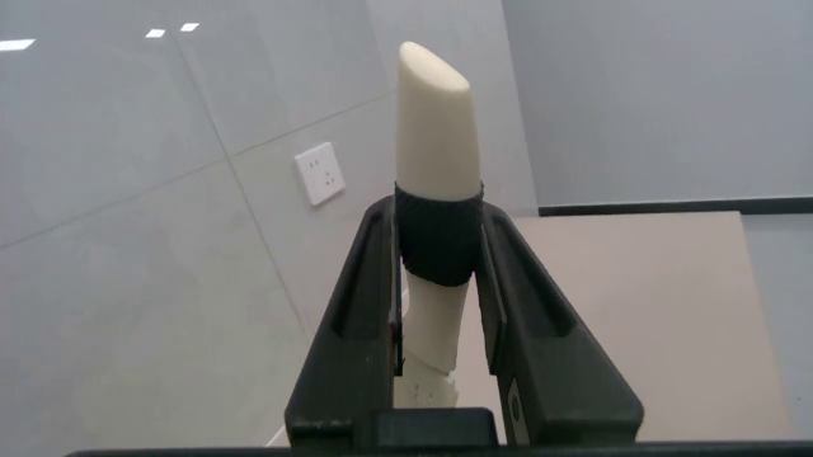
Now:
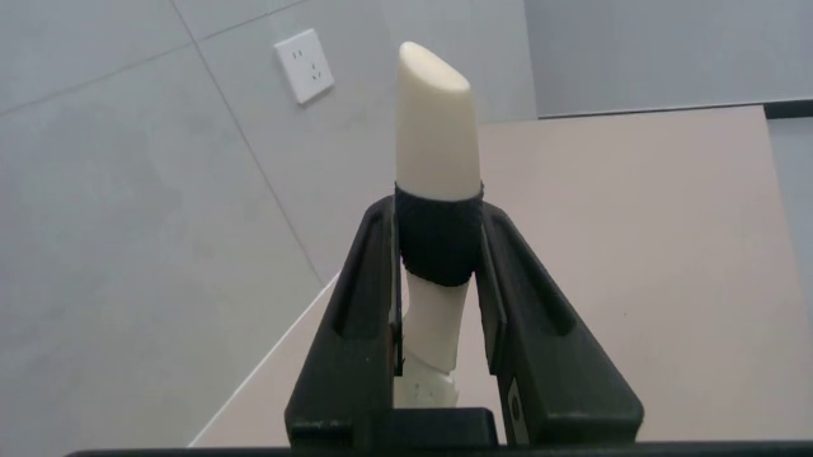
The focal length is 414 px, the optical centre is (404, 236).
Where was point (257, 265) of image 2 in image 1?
[263, 354]
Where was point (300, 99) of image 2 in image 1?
[314, 202]
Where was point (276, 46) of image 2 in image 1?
[296, 157]
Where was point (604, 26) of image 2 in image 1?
[594, 129]
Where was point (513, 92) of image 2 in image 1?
[512, 187]
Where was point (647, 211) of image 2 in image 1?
[634, 309]
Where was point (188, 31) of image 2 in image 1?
[224, 148]
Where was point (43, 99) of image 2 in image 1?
[100, 208]
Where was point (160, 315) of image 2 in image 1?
[170, 401]
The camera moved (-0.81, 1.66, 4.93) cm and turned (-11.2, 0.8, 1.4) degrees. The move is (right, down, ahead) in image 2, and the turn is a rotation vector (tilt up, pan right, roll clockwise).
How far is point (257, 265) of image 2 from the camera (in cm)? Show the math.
Match in image 1: (263, 354)
Lens distortion: small
With the camera's turn undone = (263, 354) rotated by (11.2, -0.8, -1.4) degrees = (264, 274)
Parallax in y = 274 - 265 = 9 px, too small to triangulate
Estimated depth ≈ 54.4 cm
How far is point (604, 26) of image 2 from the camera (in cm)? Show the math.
Match in image 1: (594, 129)
Lens distortion: small
With the camera's turn undone = (594, 129) rotated by (11.2, -0.8, -1.4) degrees = (597, 33)
Parallax in x = 597 - 604 = -7 px, too small to triangulate
Estimated depth ≈ 168.0 cm
